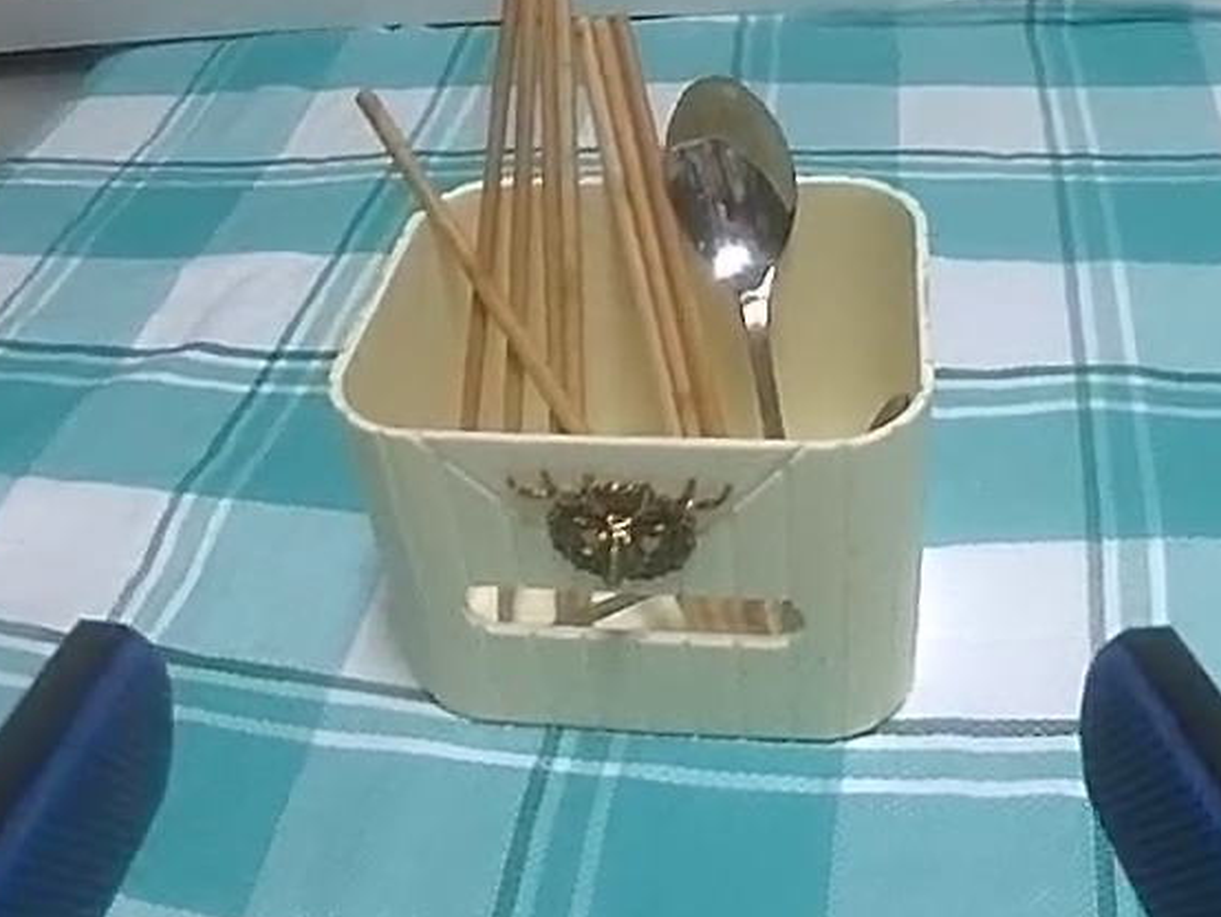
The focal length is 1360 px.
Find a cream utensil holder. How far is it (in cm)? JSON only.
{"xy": [622, 580], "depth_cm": 35.6}
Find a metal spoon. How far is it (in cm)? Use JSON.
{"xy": [732, 181], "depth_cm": 41.7}
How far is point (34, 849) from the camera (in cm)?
9.0
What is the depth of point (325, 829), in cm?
38.0
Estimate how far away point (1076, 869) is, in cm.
34.0
